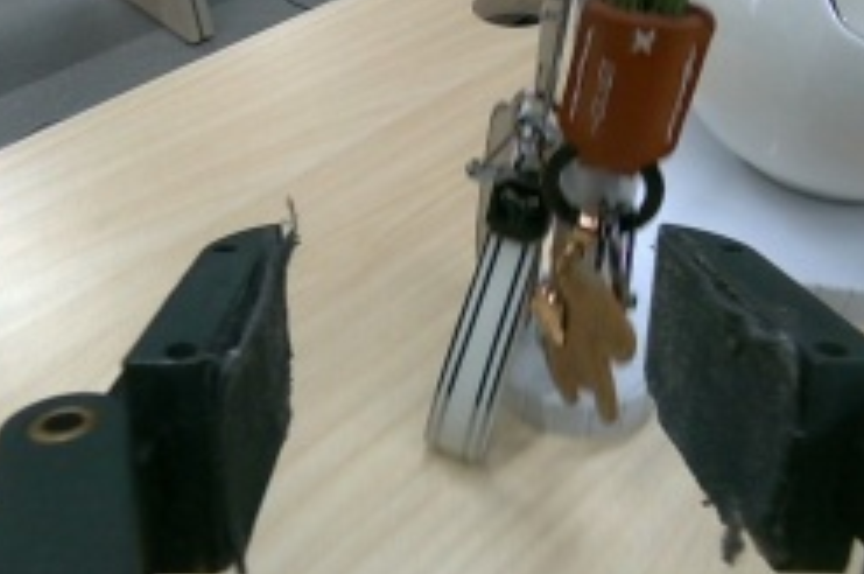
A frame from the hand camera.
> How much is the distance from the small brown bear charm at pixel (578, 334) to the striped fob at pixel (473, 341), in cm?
3.0 centimetres
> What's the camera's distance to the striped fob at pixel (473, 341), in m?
0.204 metres
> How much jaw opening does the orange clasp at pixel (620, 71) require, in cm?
2.4 centimetres
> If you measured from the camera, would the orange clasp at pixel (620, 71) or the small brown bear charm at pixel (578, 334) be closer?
the orange clasp
